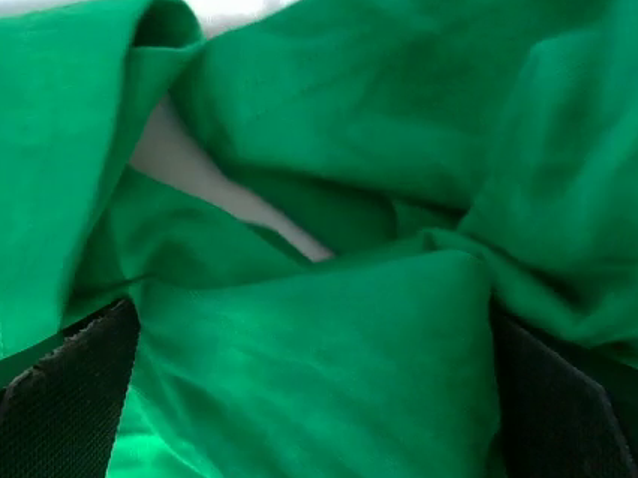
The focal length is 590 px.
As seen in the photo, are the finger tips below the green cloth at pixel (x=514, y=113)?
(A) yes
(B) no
(A) yes
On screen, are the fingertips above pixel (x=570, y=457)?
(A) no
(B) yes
(B) yes
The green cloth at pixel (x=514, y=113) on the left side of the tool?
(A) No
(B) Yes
(A) No
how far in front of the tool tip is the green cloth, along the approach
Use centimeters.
1.1 cm
